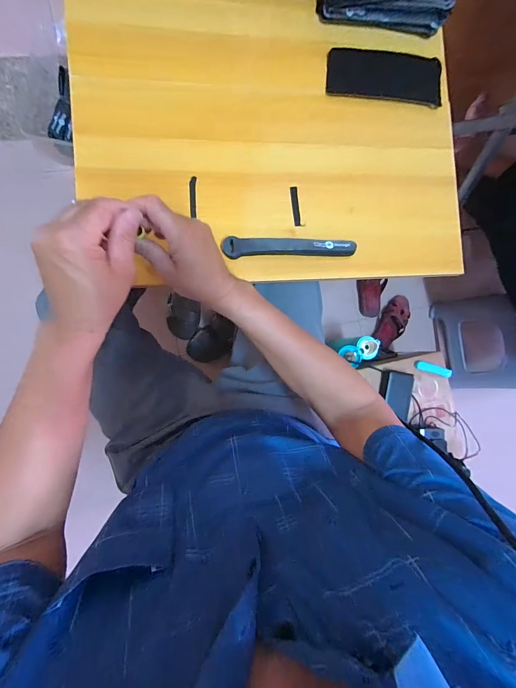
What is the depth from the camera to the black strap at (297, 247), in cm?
44.2
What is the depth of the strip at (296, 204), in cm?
46.2
